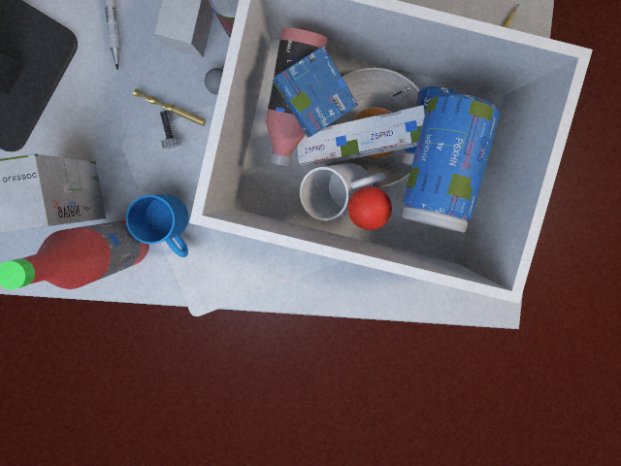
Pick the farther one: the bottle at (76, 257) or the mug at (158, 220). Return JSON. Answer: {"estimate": "mug"}
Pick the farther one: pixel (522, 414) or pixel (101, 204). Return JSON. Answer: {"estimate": "pixel (522, 414)"}
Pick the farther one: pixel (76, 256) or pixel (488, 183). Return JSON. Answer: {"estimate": "pixel (488, 183)"}
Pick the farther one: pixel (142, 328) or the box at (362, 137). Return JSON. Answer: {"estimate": "pixel (142, 328)"}
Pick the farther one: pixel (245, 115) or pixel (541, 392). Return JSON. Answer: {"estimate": "pixel (541, 392)"}
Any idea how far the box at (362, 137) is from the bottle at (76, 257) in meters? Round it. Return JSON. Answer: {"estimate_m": 0.39}
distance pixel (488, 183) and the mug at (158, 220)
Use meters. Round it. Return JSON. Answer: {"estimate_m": 0.52}
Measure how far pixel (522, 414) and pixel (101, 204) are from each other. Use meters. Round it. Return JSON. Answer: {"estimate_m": 1.59}
